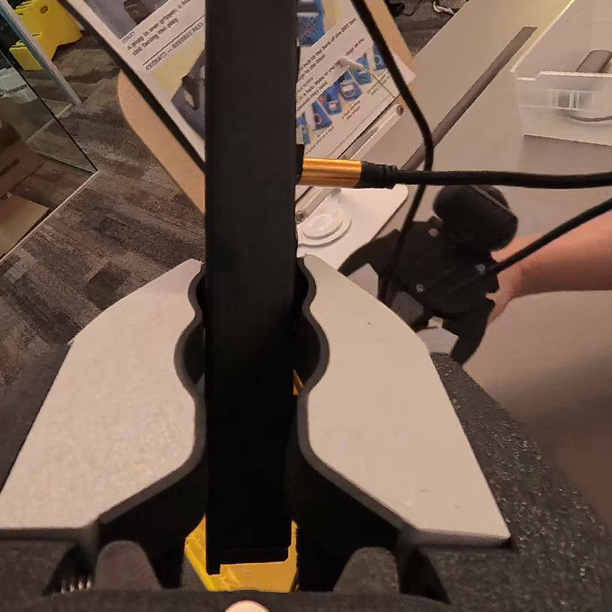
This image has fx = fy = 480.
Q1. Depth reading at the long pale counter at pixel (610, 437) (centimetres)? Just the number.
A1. 44.1

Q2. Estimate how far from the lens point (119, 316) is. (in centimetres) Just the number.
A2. 9.8

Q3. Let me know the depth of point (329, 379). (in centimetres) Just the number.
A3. 8.8

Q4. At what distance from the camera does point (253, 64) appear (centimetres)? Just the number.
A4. 10.5

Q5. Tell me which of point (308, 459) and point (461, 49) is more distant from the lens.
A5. point (461, 49)

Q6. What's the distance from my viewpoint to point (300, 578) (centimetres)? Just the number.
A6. 39.2

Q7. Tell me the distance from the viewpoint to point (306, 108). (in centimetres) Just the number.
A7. 53.2

